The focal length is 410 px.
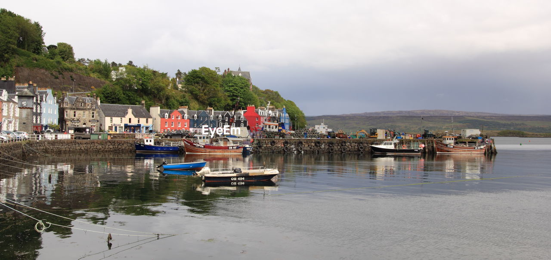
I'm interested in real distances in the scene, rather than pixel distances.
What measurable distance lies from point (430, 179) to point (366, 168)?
10.4 meters

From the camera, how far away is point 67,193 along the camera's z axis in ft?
95.8

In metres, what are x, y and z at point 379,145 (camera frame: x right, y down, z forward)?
(20.47, 3.08, 79.50)

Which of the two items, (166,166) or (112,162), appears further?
(112,162)

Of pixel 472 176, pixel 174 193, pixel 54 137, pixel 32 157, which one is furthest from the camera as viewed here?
pixel 54 137

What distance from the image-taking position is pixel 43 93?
7531 centimetres

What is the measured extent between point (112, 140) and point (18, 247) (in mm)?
57027

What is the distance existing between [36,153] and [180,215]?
45.8m

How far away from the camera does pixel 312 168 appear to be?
51.9m

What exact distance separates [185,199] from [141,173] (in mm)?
14855

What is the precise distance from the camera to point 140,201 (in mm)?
27531

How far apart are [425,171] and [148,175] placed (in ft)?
108

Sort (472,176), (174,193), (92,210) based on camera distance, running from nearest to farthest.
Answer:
(92,210) → (174,193) → (472,176)

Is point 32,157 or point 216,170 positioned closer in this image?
point 216,170

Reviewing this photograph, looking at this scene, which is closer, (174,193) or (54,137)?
(174,193)

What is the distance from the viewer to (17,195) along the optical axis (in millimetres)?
27750

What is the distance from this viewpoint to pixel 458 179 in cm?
4328

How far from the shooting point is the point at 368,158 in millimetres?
70625

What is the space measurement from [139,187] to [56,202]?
25.2 ft

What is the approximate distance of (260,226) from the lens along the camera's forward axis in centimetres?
2239

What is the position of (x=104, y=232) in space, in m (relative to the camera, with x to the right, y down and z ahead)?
(-8.47, 5.10, 20.12)

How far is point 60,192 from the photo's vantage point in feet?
97.4

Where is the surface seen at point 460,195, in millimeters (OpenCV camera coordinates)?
(15193, 5395, 33312)
